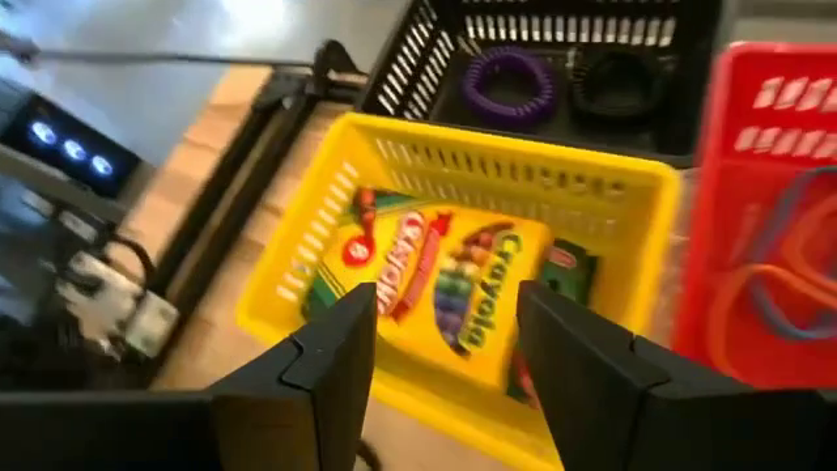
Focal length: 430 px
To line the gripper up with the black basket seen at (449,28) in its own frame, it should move 0.9 centimeters to the right and 8.2 centimeters up.
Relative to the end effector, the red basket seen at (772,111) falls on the right.
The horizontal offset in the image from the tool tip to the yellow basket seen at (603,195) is 6.5 centimeters to the right.
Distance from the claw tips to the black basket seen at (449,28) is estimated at 21.0 centimeters.
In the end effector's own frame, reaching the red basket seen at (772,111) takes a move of 13.4 centimeters to the right, 4.2 centimeters up and 8.3 centimeters forward.
